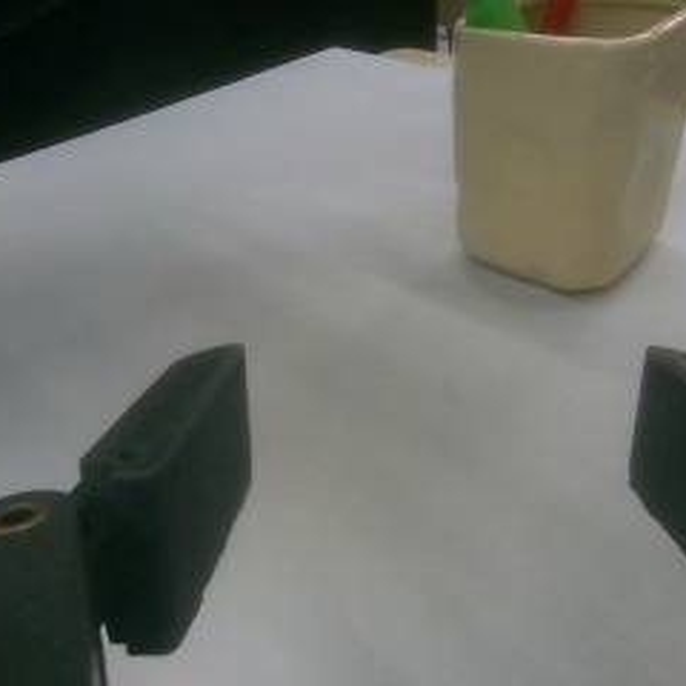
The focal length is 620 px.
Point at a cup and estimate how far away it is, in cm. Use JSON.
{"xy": [570, 101], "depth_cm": 23.0}
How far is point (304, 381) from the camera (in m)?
0.26
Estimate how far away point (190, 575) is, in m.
0.07
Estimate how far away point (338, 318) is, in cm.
29.2
